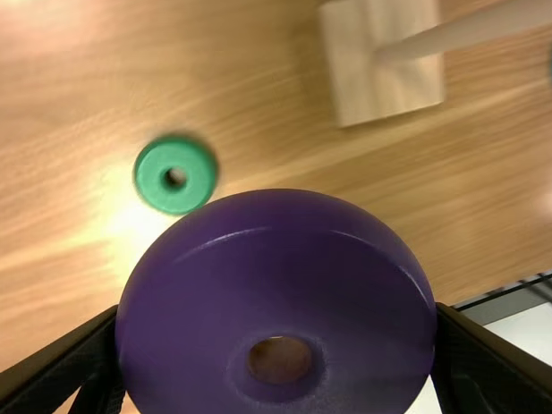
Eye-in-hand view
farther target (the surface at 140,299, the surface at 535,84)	the surface at 535,84
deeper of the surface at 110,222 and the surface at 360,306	the surface at 110,222
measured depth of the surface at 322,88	267 millimeters
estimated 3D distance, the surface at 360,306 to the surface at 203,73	224 millimeters
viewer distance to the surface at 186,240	68 millimeters
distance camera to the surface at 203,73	250 millimeters
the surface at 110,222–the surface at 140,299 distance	221 millimeters
